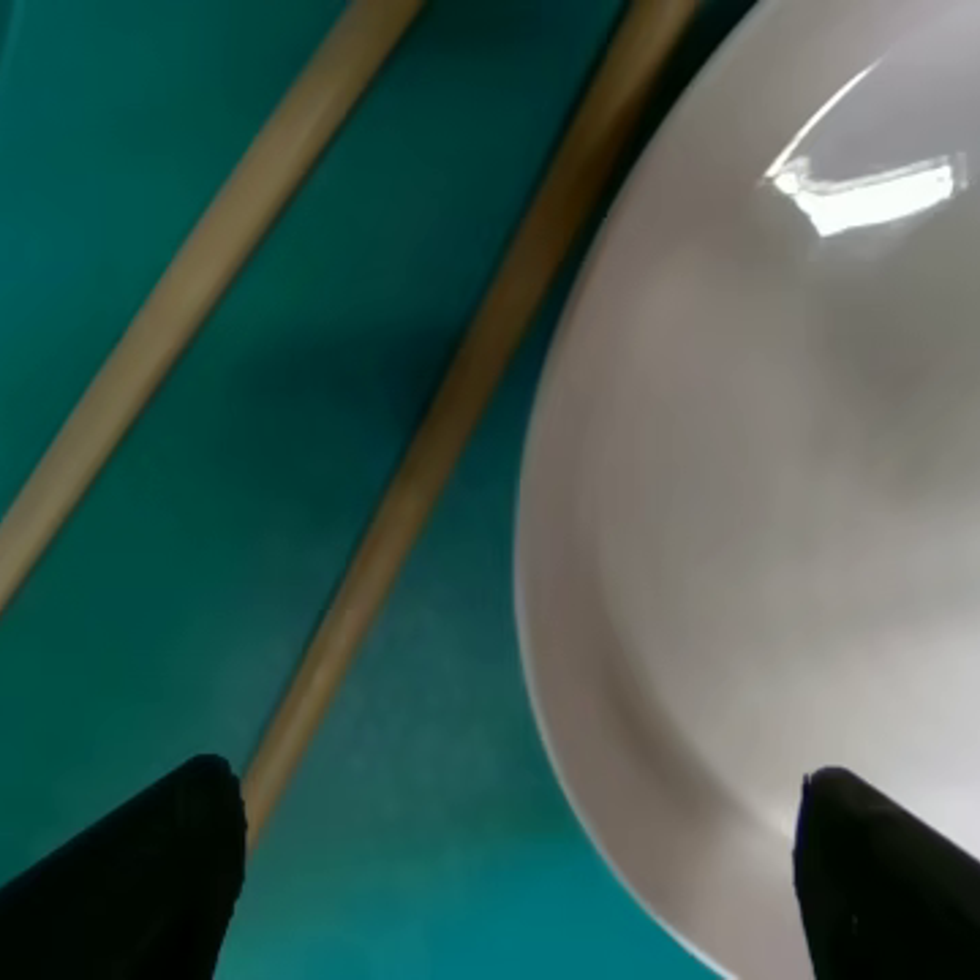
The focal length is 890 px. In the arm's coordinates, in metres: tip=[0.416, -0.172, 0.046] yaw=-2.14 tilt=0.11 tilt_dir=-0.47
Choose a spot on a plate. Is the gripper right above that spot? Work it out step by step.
Plate: at (951, 543)
Going straight down, the gripper lands at: (518, 655)
Error right in the picture ≈ 0.063 m
Error up in the picture ≈ 0.014 m
Picture right, in the arm's axes = (cos(yaw), sin(yaw)) = (cos(-2.14), sin(-2.14)) = (-0.539, -0.842)
Picture up, in the arm's axes = (-sin(yaw), cos(yaw)) = (0.842, -0.539)
Move = error right · picture right + error up · picture up = 0.063 · (-0.539, -0.842) + 0.014 · (0.842, -0.539) = (-0.022, -0.061) m
Goal = tip + move = (0.416, -0.172) + (-0.022, -0.061) = (0.394, -0.233) m
Distance to move = √((-0.022)² + (-0.061)²) = 0.065 m
Lined up (within 0.02 m)? 0.065 ≥ 0.02, so no
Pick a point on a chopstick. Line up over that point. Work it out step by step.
Chopstick: at (63, 464)
Going straight down, the gripper lands at: (518, 655)
Error right in the picture ≈ -0.068 m
Error up in the picture ≈ 0.023 m
Picture right, in the arm's axes = (cos(yaw), sin(yaw)) = (cos(-2.14), sin(-2.14)) = (-0.539, -0.842)
Picture up, in the arm's axes = (-sin(yaw), cos(yaw)) = (0.842, -0.539)
Move = error right · picture right + error up · picture up = -0.068 · (-0.539, -0.842) + 0.023 · (0.842, -0.539) = (0.056, 0.045) m
Goal = tip + move = (0.416, -0.172) + (0.056, 0.045) = (0.472, -0.127) m
Distance to move = √(0.056² + 0.045²) = 0.072 m
Lined up before the move (within 0.02 m)? 0.072 ≥ 0.02, so no
